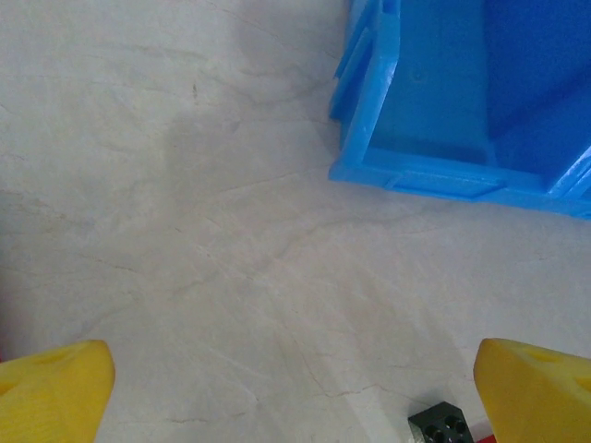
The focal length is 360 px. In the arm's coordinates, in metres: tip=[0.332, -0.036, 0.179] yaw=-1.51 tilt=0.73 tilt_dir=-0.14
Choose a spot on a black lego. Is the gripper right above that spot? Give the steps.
Black lego: at (448, 426)
Where the gripper would land: (251, 334)
Offset right in the image: about 0.128 m
Offset up in the image: about -0.061 m
Image right, in the arm's axes = (cos(yaw), sin(yaw)) = (cos(-1.51), sin(-1.51)) = (0.061, -0.998)
Image up, in the arm's axes = (-sin(yaw), cos(yaw)) = (0.998, 0.061)
Move = offset right * image right + offset up * image up = 0.128 * (0.061, -0.998) + (-0.061) * (0.998, 0.061) = (-0.053, -0.131) m
New position = tip + move = (0.332, -0.036) + (-0.053, -0.131) = (0.279, -0.167) m
Distance to move = sqrt((-0.053)^2 + (-0.131)^2) = 0.141 m
Lined up (within 0.02 m)? 0.141 >= 0.02, so no
